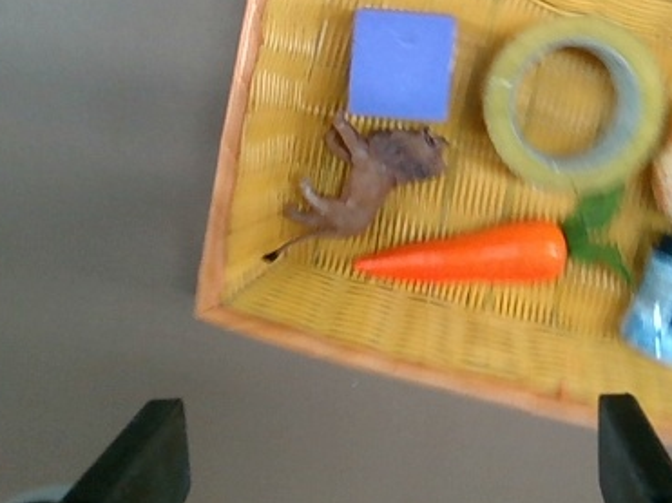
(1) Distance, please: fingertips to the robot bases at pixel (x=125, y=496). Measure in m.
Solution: 0.062
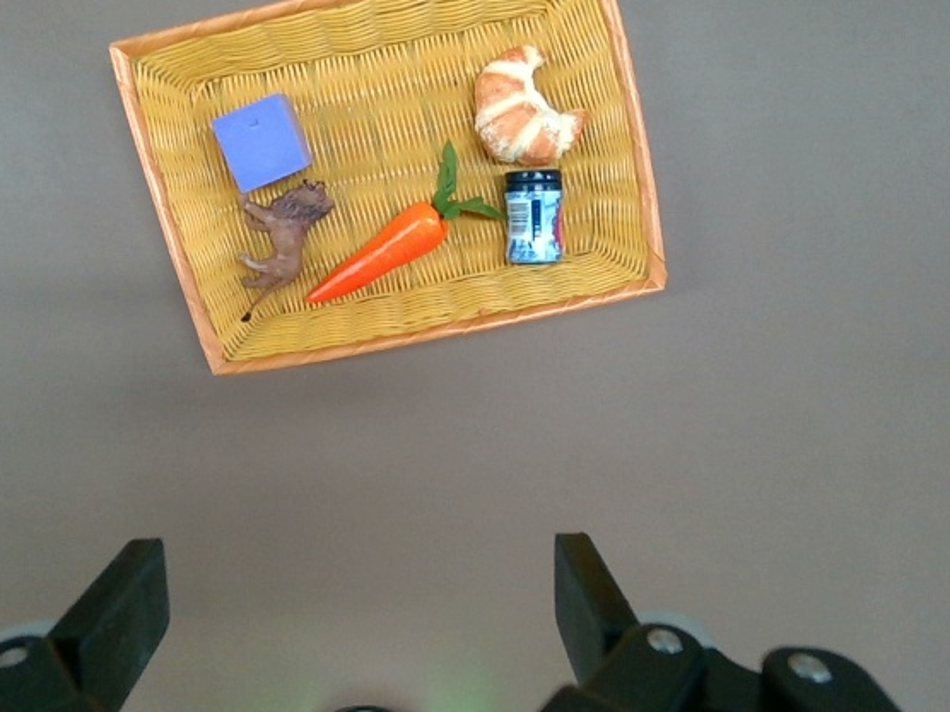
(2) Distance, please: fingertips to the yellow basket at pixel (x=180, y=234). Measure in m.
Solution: 0.422
